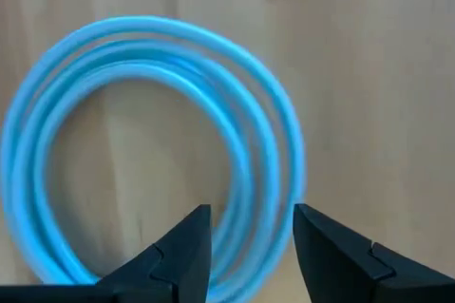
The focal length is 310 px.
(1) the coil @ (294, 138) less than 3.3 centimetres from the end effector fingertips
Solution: no
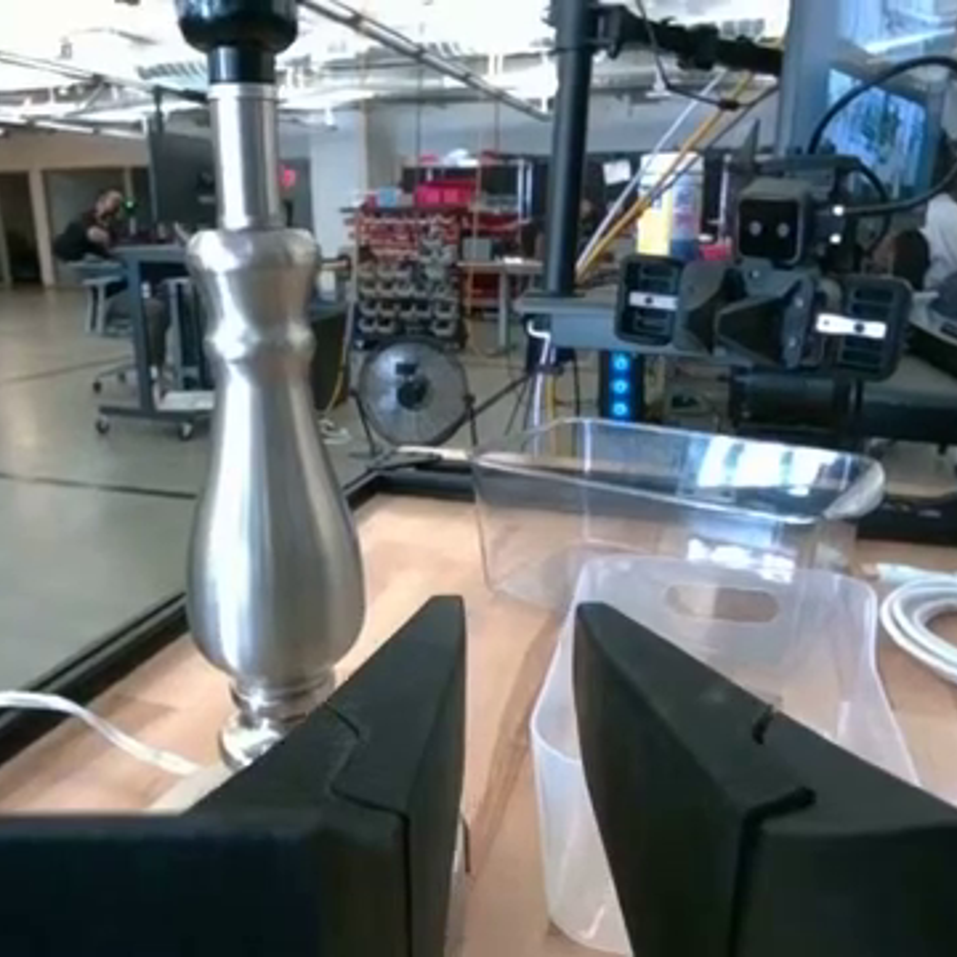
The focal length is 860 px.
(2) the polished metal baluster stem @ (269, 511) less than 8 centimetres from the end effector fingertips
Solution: no
